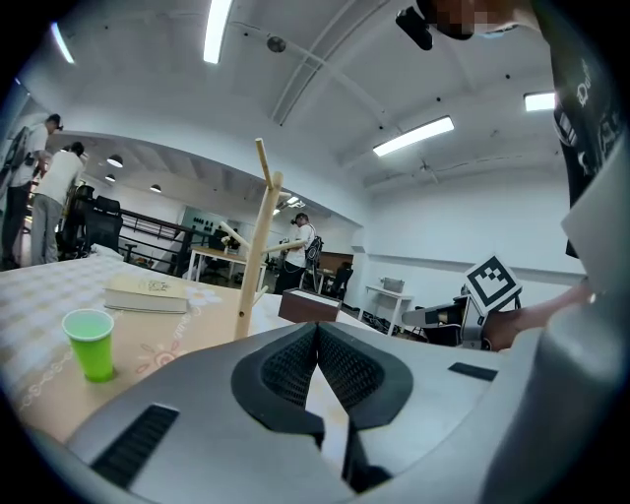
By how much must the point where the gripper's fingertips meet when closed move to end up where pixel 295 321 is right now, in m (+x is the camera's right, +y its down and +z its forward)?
(-0.077, 0.197, 0.386)

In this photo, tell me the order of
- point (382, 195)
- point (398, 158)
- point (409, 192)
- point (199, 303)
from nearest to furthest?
point (199, 303)
point (398, 158)
point (409, 192)
point (382, 195)

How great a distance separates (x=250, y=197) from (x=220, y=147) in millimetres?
3308

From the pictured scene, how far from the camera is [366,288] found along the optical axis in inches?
130.85

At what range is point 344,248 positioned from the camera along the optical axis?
4.812 meters

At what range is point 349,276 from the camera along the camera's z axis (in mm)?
4108

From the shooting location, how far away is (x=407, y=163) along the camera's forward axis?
9.144ft

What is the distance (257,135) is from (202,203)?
3551 millimetres

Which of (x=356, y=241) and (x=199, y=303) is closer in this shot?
(x=199, y=303)

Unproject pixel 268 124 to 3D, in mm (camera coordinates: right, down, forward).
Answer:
(-977, -2627, 2473)

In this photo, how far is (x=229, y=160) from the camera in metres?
2.232

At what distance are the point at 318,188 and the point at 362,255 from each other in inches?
87.16

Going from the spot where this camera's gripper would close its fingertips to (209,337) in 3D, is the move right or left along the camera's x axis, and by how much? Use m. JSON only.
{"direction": "left", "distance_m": 0.249}

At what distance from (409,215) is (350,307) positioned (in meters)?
2.919

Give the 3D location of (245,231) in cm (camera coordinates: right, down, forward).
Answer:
(-266.9, -73.0, 538.5)

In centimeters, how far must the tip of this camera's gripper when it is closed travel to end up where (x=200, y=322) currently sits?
38.8

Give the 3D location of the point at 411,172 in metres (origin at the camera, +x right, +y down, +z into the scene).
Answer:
(2.251, -1.825, 2.892)

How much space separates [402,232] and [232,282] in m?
4.385

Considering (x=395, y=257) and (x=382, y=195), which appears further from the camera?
(x=382, y=195)

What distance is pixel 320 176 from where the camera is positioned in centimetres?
323.3

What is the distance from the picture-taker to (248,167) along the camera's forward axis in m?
2.424

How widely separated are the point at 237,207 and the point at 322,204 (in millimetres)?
3600

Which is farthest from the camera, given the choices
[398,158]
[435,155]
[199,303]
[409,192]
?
[409,192]

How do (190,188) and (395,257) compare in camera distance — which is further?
(190,188)

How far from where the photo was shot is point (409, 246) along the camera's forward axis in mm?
3105

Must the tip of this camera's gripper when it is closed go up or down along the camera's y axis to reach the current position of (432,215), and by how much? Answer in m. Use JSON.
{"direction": "up", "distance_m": 0.840}

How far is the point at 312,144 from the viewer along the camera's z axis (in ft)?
9.956
